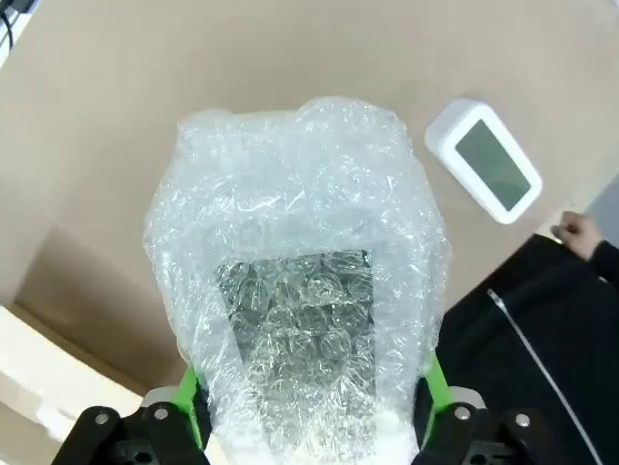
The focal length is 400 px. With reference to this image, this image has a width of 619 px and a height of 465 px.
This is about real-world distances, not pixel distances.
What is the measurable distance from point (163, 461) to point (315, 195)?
72mm

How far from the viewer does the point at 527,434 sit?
8.6 centimetres

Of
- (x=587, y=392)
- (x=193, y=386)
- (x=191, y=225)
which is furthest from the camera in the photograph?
(x=587, y=392)

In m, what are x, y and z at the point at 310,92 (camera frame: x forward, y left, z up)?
(0.367, -0.002, 0.132)

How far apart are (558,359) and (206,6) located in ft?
1.922

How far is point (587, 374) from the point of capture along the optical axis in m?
0.420

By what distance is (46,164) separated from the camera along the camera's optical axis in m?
0.356

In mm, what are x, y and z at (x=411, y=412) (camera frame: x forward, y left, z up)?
(124, -35, -60)

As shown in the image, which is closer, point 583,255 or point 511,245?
point 511,245

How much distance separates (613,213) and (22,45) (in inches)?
86.99

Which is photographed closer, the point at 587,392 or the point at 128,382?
the point at 587,392

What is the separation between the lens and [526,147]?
421mm

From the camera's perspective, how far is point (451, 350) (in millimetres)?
592

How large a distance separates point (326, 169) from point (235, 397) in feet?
0.247

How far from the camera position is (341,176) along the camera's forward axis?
0.096m

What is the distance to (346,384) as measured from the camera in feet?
0.382

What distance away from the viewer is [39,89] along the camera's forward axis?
321mm

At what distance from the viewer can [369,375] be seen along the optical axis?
11.5 centimetres

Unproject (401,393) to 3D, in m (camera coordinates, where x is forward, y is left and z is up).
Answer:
(0.120, -0.030, -0.051)

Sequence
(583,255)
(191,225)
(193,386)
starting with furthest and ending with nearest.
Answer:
(583,255)
(193,386)
(191,225)

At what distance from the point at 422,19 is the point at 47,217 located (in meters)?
0.445

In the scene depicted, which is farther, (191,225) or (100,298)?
(100,298)

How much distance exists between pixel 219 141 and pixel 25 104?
0.358m
